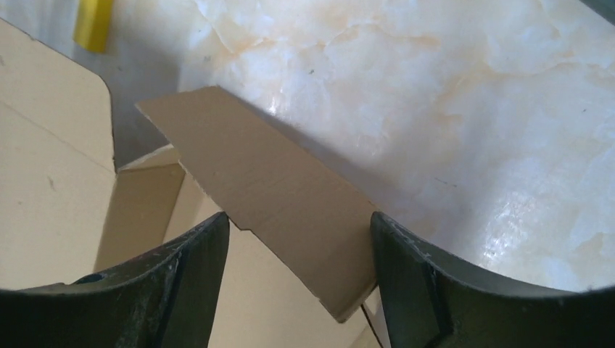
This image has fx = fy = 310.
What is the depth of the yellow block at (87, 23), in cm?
26.3
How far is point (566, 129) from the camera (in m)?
0.148
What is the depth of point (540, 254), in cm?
16.0
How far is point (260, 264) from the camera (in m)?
0.230
